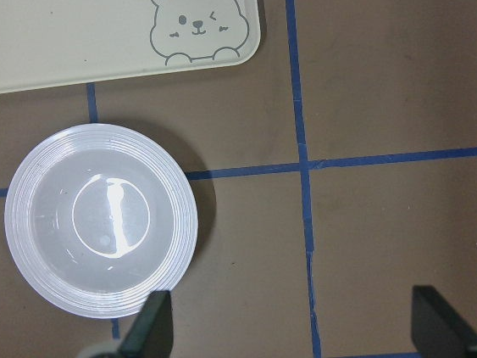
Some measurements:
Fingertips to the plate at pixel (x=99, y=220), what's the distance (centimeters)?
about 38.0 cm

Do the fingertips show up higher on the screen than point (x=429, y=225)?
no

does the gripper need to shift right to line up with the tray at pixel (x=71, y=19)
no

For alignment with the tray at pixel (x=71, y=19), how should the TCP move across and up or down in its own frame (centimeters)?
left: 23.6 cm, then up: 18.2 cm

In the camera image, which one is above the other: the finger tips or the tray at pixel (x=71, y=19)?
the tray at pixel (x=71, y=19)

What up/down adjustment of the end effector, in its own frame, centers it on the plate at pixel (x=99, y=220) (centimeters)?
down: 5.8 cm

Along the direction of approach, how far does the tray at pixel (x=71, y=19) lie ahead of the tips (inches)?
about 12.8 in

